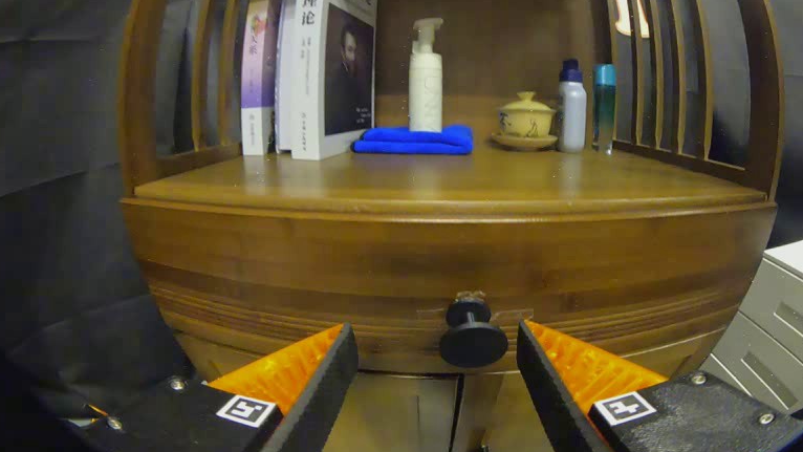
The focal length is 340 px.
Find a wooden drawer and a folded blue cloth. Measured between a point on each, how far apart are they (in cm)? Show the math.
Wooden drawer: at (446, 285), depth ≈ 19.8 cm
Folded blue cloth: at (414, 141), depth ≈ 38.1 cm
Difference in the image plane ≈ 12.8 cm
Depth difference = 38.1 - 19.8 = 18.3 cm
Total distance = sqrt(difference in the image plane^2 + depth difference^2) = sqrt(12.8^2 + 18.3^2) = 22.3 cm
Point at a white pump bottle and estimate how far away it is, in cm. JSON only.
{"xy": [426, 76], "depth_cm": 40.6}
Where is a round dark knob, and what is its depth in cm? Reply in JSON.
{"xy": [473, 336], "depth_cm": 15.9}
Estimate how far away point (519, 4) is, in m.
0.477
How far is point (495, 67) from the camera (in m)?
0.506
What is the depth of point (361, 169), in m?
0.292
